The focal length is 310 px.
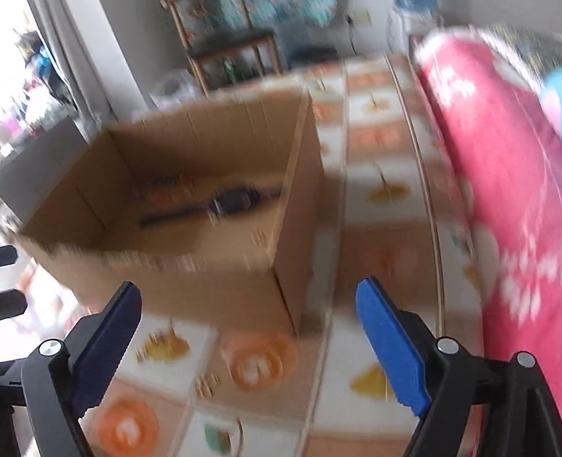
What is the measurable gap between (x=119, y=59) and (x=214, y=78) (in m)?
0.607

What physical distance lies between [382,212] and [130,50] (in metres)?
1.722

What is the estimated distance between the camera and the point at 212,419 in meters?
0.213

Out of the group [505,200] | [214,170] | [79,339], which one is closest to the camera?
[79,339]

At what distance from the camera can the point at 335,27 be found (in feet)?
5.230

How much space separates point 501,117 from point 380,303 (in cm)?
39.5

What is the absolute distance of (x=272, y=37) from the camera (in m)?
1.197

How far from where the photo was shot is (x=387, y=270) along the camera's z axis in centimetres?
27.0

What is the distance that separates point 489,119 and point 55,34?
1.941m

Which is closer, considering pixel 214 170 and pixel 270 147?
pixel 270 147

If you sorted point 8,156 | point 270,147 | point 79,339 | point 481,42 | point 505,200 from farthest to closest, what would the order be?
1. point 8,156
2. point 481,42
3. point 270,147
4. point 505,200
5. point 79,339

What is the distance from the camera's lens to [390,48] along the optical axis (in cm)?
163.3

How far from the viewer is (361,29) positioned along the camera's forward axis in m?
1.580

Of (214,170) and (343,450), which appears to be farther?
(214,170)

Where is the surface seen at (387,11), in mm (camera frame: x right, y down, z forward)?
(684, -1269, 1460)

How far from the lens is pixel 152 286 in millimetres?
224

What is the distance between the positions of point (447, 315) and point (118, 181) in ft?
1.474

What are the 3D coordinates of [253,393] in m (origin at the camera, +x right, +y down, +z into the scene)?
(-0.019, 0.133, 0.226)

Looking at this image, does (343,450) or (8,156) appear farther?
(8,156)

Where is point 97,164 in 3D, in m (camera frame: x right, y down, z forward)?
(-0.256, -0.087, 0.374)

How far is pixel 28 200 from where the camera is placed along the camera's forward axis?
1.160 m

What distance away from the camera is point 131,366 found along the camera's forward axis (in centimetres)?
25.4

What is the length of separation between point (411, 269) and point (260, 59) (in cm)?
161.2
